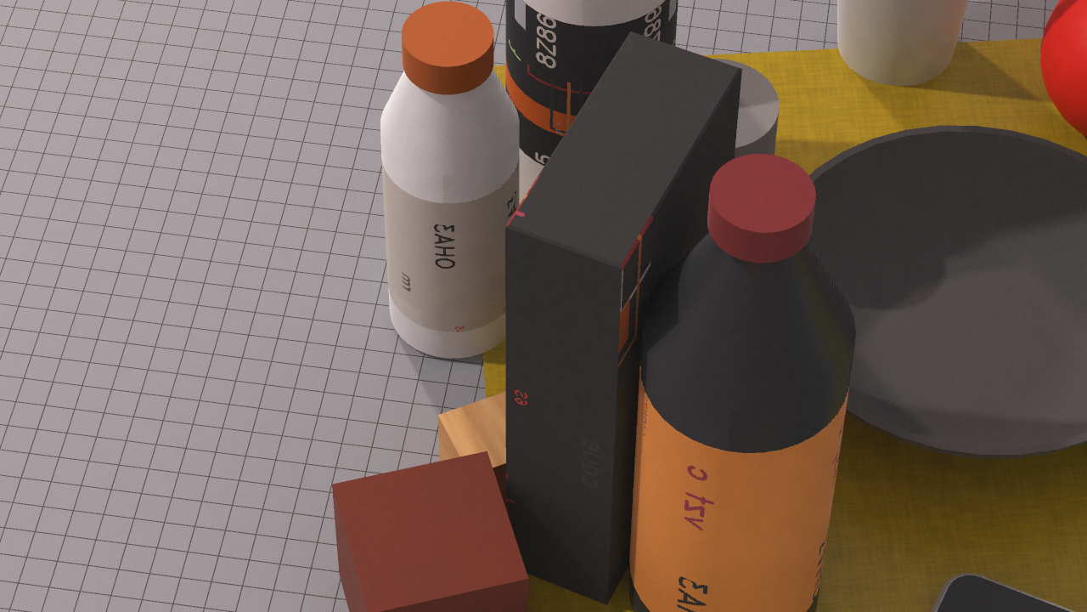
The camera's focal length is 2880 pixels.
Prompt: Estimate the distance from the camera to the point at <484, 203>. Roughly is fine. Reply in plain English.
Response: Estimated at 0.97 m.

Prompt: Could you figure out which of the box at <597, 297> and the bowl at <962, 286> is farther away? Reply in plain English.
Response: My answer is the bowl.

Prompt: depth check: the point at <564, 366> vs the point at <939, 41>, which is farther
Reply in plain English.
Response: Looks like the point at <939, 41>.

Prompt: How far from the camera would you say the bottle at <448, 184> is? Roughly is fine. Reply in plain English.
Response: About 0.95 m from the camera.

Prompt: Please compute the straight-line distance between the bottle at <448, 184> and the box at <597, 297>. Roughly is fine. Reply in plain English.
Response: Best guess: 0.13 m.

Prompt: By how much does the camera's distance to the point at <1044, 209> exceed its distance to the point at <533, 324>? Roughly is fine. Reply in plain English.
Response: 0.19 m behind.

